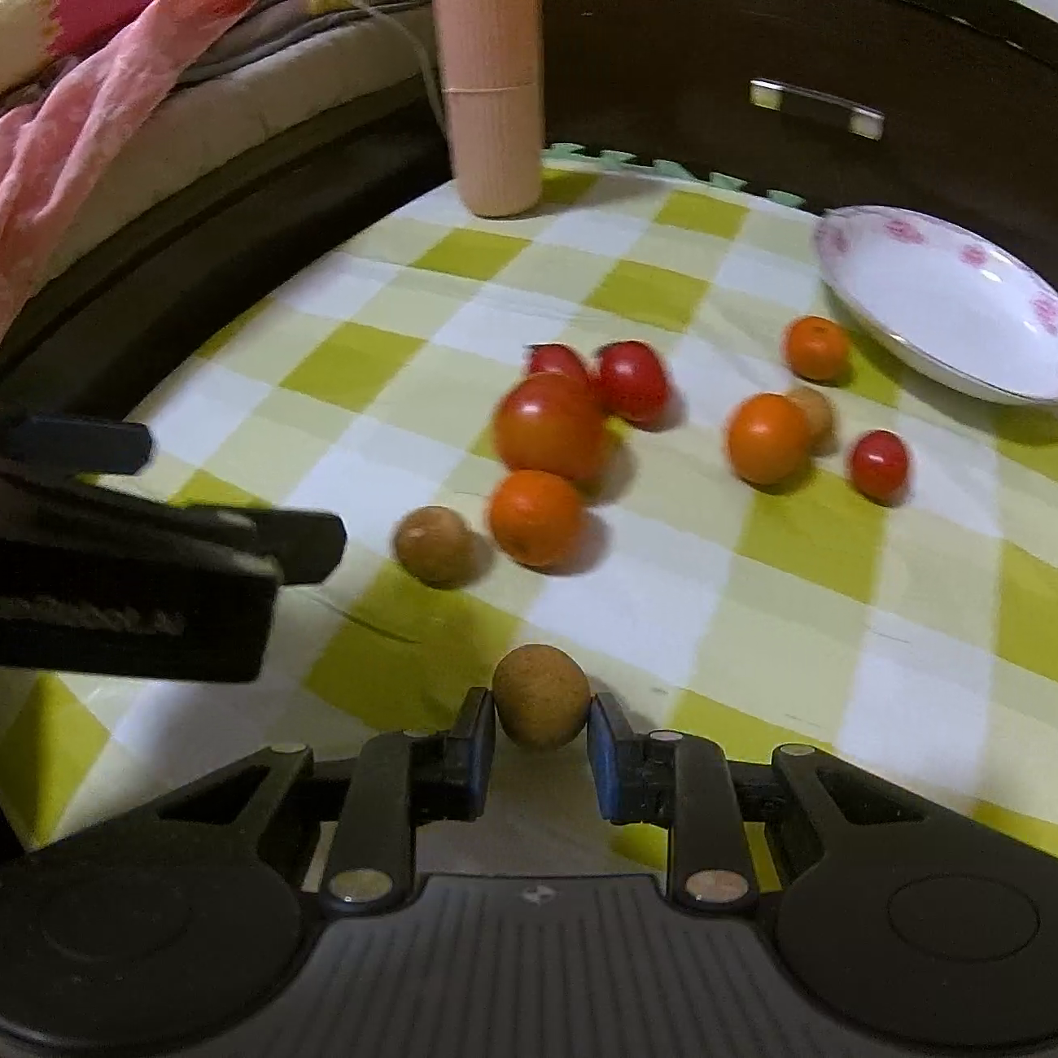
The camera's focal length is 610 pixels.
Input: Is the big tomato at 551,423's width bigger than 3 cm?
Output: yes
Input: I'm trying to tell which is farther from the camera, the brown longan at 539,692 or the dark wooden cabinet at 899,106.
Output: the dark wooden cabinet
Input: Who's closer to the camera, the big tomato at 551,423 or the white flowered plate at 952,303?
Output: the big tomato
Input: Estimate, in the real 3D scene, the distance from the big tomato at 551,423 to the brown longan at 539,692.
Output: 10.2 cm
